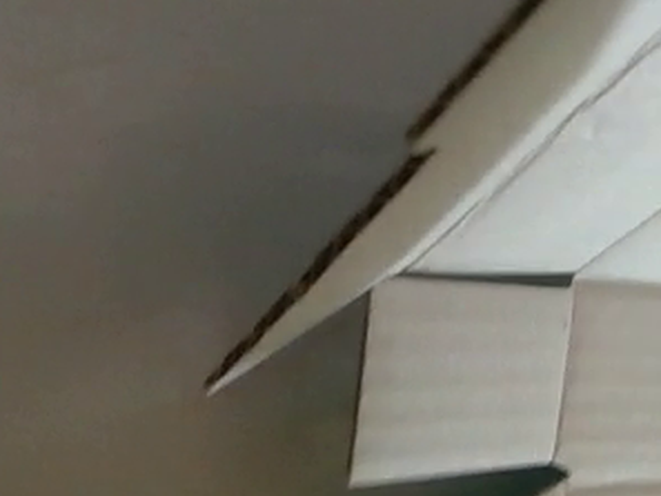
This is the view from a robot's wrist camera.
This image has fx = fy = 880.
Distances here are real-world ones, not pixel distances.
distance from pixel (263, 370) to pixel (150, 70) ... 4.5 centimeters
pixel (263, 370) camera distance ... 12.4 centimeters
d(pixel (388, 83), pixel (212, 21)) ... 2.8 centimeters
